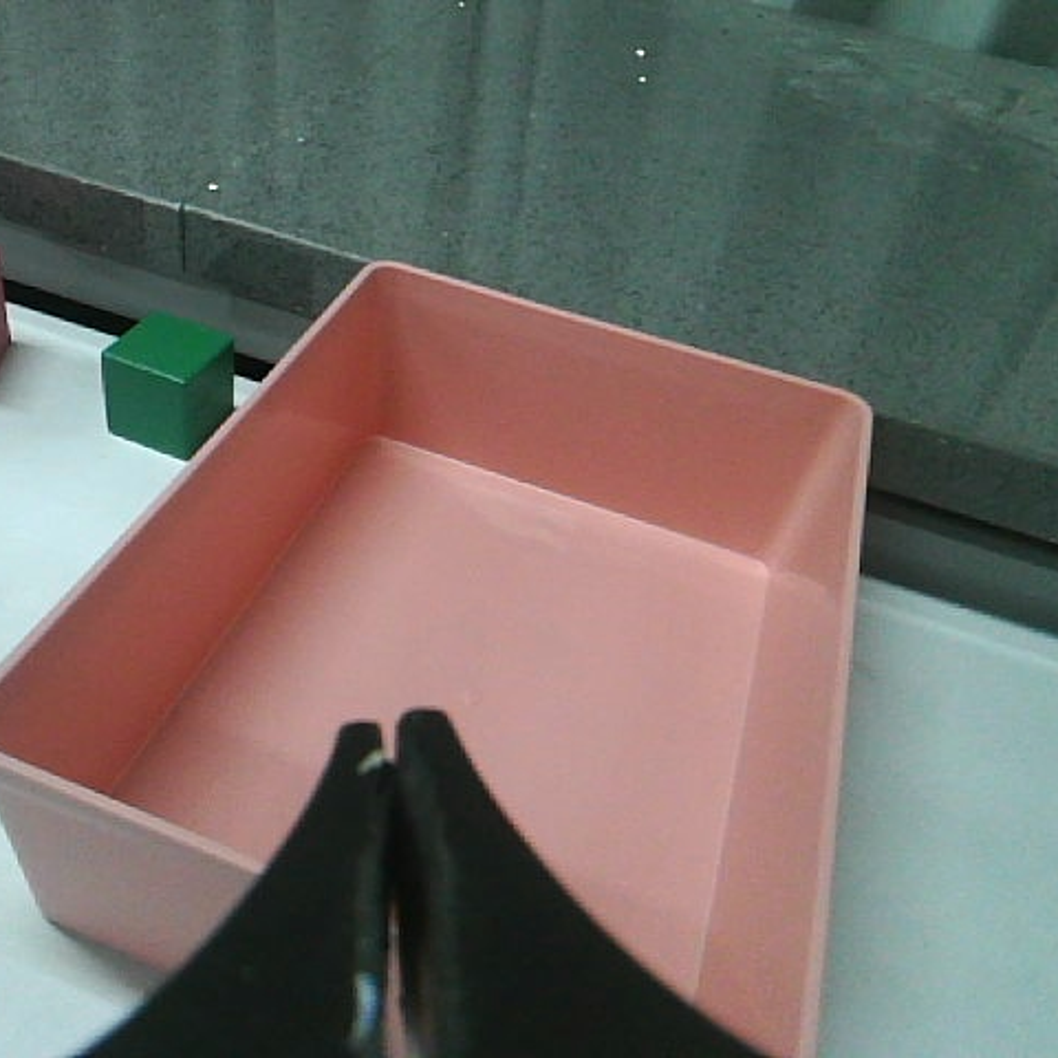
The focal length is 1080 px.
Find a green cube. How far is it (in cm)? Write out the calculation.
Position in the image: (166, 373)
Endpoints: (145, 446), (187, 320)
Size in the image = √((187 − 145)² + (446 − 320)²) = 133 px
True size ≈ 6.8 cm
Distance = focal length × true size ÷ size in the image = 1080 × 6.8 ÷ 133 = 55.2 cm
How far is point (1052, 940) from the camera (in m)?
0.404
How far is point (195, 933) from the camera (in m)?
0.321
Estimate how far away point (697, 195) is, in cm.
64.5
